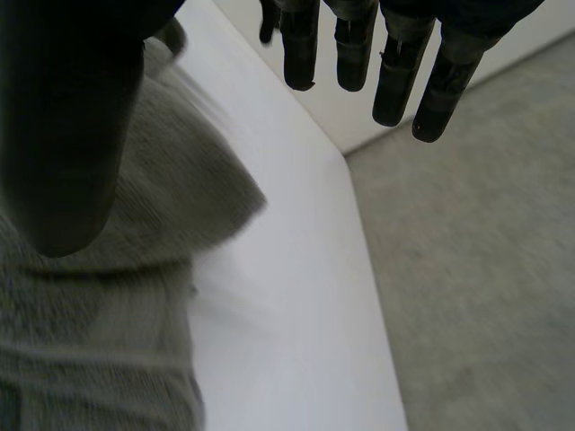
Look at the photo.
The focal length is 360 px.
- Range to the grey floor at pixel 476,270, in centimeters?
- 61.9 cm
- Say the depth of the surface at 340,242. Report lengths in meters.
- 0.654 m
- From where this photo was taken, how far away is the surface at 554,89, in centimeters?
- 69.4 cm
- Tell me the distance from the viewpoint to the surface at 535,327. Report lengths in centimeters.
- 52.9 cm
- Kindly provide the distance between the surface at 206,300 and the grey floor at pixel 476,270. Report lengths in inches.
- 20.1 in
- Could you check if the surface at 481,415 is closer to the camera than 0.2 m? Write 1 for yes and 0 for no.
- 0
